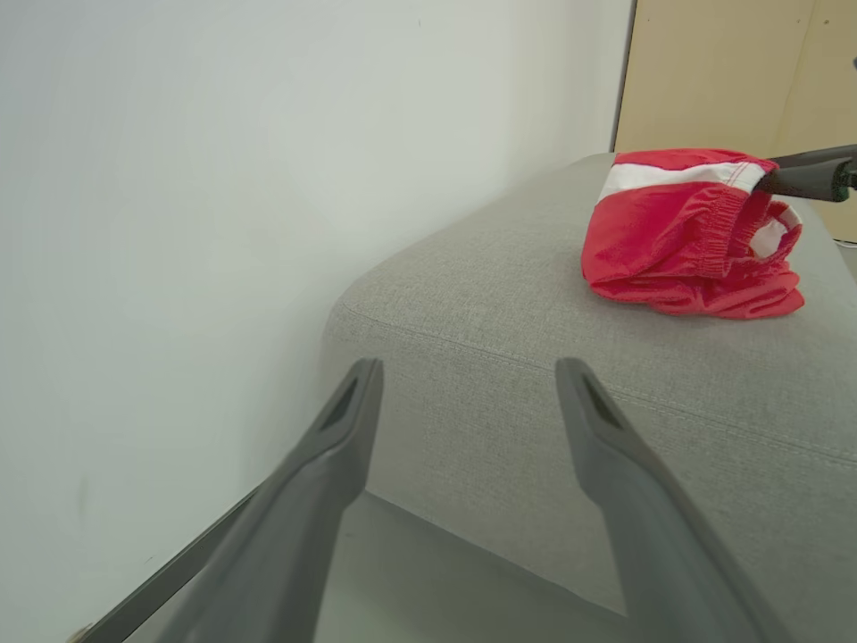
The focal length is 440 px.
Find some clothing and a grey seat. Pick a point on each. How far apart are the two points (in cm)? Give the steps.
Clothing: pixel (691, 237), depth ≈ 31.9 cm
Grey seat: pixel (770, 405), depth ≈ 29.2 cm
Difference in the image plane ≈ 12.5 cm
Depth difference = 31.9 − 29.2 = 2.7 cm
Straight-line distance = √(difference in the image plane² + depth difference²) = √(12.5² + 2.7²) = 12.8 cm
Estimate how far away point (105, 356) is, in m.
0.38
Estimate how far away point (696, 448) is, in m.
0.29
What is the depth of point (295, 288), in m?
0.54
